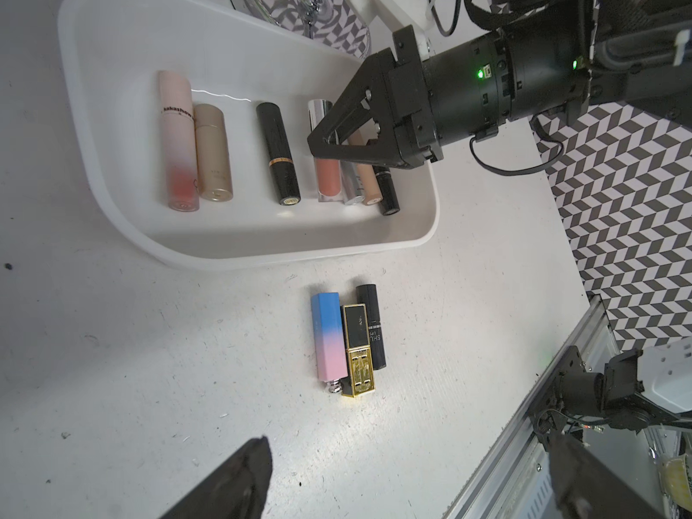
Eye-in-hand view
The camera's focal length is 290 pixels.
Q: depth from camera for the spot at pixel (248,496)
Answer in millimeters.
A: Somewhere near 80 millimeters.
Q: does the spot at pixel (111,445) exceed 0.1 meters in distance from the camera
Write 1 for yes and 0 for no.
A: 1
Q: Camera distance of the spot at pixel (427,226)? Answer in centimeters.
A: Its depth is about 28.3 centimeters.
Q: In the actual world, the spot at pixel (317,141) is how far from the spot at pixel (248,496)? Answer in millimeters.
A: That's roughly 223 millimeters.
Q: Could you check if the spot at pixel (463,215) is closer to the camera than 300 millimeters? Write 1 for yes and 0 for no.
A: 0
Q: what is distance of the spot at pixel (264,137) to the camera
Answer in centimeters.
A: 29.1 centimeters or so.
